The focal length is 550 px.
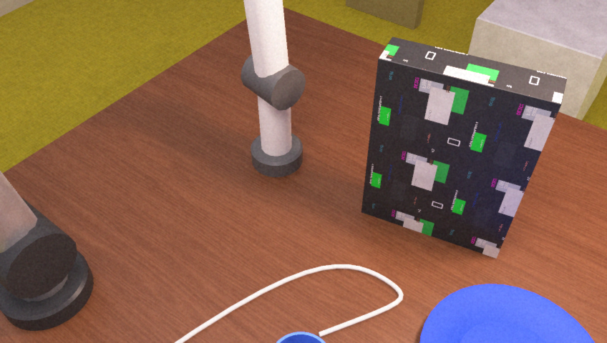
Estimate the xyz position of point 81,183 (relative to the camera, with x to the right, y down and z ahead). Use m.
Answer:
(-0.368, 0.020, 0.909)

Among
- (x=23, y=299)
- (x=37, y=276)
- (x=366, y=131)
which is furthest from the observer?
(x=366, y=131)

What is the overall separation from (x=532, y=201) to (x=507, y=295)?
20.2cm

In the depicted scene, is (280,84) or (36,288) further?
(280,84)

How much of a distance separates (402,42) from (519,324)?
39.8 cm

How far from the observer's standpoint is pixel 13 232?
62.4 cm

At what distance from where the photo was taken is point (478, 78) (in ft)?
2.061

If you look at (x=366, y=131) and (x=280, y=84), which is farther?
(x=366, y=131)

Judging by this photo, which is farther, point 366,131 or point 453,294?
point 366,131

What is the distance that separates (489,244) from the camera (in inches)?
30.97

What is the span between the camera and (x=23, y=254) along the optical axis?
2.069 ft

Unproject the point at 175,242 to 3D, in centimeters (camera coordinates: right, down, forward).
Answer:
(-19.3, 10.7, 82.3)

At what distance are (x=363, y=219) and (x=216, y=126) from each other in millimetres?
335

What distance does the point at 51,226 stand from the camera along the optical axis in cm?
67.0

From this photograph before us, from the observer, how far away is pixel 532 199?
88.0cm

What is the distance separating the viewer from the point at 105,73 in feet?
7.276

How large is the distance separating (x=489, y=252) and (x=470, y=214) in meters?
0.078

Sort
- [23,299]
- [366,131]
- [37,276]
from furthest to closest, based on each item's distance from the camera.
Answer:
[366,131] → [23,299] → [37,276]

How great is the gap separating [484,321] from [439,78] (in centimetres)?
32.9

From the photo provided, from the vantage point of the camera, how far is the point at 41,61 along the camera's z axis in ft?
7.467

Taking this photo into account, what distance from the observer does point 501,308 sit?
0.732 m

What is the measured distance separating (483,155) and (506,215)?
4.12 inches

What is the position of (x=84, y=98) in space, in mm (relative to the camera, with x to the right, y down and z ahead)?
(-839, -282, 2103)
